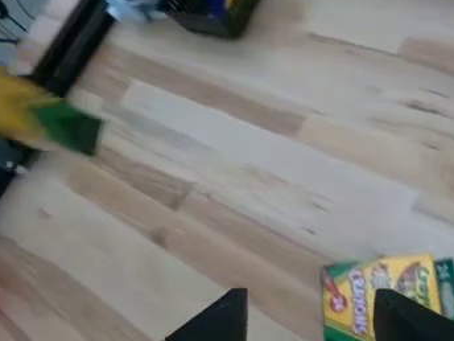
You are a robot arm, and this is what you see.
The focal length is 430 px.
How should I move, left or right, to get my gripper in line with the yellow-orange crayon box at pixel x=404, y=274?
right
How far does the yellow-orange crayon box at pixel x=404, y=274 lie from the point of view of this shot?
0.363 metres
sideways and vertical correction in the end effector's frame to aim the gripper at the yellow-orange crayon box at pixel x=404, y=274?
right by 0.102 metres and down by 0.105 metres
